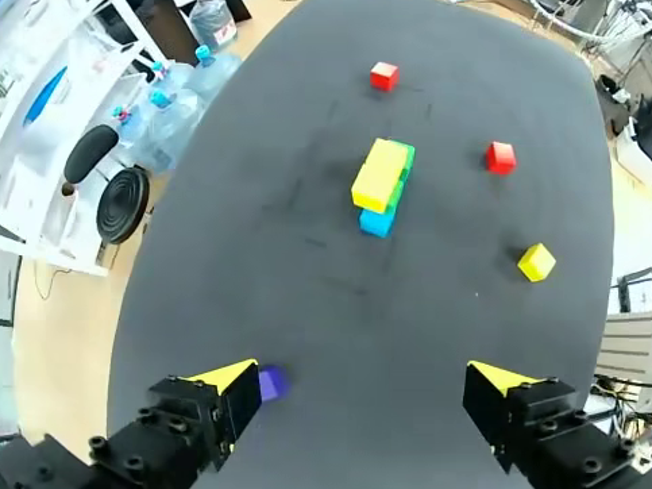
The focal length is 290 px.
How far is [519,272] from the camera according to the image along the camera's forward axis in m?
0.281

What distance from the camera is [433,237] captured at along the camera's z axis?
0.309 m

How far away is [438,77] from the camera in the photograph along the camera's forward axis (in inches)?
14.58

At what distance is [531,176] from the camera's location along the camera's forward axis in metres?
0.308

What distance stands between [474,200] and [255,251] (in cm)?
27.4

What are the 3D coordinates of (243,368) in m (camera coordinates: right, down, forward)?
(-0.032, 0.046, 0.098)

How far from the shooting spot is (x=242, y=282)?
1.083 ft

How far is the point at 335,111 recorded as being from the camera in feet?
1.228

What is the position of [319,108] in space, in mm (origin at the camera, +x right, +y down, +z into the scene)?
(-14, -196, 380)

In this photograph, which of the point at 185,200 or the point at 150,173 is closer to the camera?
the point at 185,200

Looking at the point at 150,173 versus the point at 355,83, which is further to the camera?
the point at 150,173

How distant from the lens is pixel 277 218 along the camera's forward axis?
1.129ft

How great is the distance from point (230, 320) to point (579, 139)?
0.601m

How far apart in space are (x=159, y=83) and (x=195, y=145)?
992mm

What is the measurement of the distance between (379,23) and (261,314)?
55.1 cm

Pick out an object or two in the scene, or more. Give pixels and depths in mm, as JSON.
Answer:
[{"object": "purple cube", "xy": [269, 385], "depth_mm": 266}, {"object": "short wall", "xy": [382, 184], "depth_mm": 240}]

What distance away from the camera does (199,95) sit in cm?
102.0

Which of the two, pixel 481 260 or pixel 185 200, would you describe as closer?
pixel 481 260
